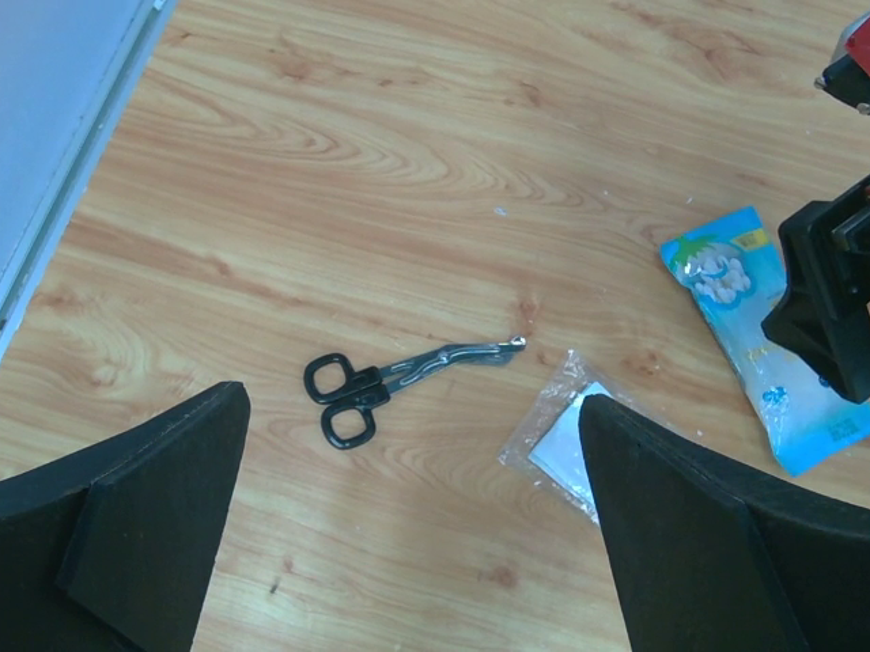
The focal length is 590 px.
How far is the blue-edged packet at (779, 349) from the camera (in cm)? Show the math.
True size ≈ 17.5 cm
Endpoints: (708, 225), (838, 451)
Size in the image = √((838 − 708)² + (451 − 225)²) = 261 px
Distance = focal length × true size / size in the image = 590 × 17.5 / 261 = 39.6 cm
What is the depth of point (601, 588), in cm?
35.9
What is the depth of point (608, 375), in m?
0.40
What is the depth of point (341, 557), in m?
0.35
